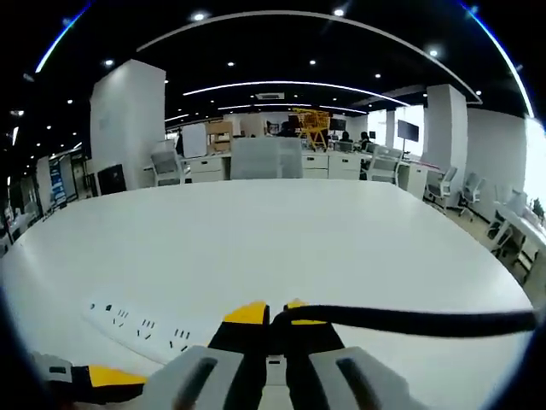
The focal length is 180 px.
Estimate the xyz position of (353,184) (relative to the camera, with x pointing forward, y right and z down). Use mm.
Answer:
(594, 278, -115)

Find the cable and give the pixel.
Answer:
(409, 320)

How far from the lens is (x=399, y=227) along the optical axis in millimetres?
301

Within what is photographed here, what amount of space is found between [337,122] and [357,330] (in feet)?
16.724

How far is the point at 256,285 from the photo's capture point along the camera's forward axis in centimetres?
19.0

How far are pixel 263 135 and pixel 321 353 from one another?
9.482ft

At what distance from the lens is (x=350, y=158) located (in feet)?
6.029

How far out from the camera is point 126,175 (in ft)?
5.924

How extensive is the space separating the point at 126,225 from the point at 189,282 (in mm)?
300

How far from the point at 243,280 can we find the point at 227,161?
203.5 centimetres

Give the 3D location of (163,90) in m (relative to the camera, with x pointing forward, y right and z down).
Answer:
(2.111, -1.962, -2.212)

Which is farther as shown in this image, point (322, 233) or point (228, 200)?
point (228, 200)

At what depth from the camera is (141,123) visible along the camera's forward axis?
181.8 cm

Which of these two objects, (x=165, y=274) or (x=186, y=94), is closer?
(x=165, y=274)

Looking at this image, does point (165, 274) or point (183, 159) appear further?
point (183, 159)

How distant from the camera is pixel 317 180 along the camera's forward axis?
0.635m

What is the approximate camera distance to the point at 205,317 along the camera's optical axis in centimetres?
14.7

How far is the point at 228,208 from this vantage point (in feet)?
1.320
